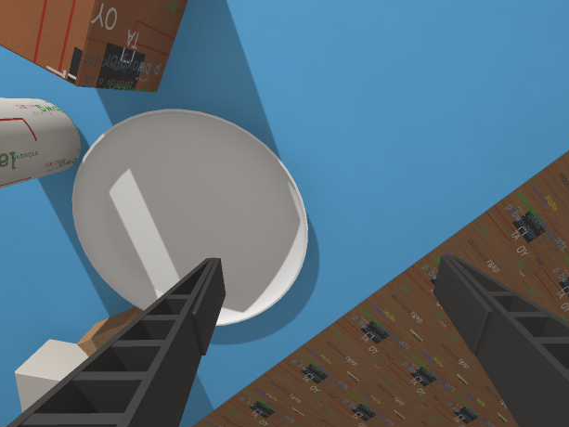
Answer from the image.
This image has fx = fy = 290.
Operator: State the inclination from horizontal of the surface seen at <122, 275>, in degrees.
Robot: 24
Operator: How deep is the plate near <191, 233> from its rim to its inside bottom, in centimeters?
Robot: 1.1
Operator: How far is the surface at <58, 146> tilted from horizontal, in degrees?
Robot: 90
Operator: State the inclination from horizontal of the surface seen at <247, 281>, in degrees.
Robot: 0
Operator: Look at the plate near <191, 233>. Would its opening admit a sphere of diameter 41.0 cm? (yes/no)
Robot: no
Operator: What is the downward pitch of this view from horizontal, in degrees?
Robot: 69
